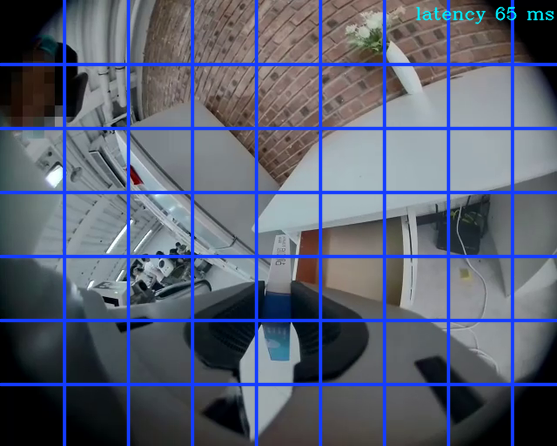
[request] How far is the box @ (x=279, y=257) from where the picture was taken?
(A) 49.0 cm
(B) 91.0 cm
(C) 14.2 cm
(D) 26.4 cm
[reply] C
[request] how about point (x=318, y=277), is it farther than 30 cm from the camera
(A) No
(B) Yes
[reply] B
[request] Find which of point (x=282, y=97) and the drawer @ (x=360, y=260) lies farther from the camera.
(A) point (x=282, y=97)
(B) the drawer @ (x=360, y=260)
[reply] A
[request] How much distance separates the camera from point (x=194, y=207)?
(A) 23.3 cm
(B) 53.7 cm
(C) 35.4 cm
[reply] B
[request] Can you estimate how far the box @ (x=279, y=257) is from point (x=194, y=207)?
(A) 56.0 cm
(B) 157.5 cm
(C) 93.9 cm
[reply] A
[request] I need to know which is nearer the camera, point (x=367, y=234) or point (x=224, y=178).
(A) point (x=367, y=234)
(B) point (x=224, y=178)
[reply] A
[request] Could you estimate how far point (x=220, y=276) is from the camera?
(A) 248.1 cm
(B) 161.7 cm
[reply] A
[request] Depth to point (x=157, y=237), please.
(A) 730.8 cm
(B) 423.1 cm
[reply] B
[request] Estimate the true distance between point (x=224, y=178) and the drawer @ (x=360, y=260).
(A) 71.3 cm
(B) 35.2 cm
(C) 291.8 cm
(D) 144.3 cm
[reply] A
